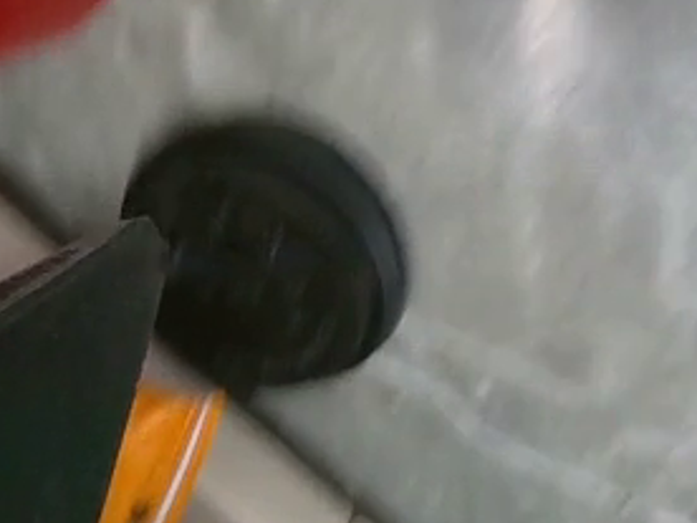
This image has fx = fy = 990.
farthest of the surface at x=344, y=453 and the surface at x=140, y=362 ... the surface at x=344, y=453
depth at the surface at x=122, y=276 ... 14.0 centimetres
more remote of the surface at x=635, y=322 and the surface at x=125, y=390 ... the surface at x=635, y=322
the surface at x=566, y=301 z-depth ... 29.1 centimetres
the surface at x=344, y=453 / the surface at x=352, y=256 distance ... 8.9 centimetres
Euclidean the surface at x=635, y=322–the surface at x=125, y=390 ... 18.3 centimetres
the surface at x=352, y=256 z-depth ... 28.5 centimetres
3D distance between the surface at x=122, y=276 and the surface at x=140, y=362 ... 1.7 centimetres
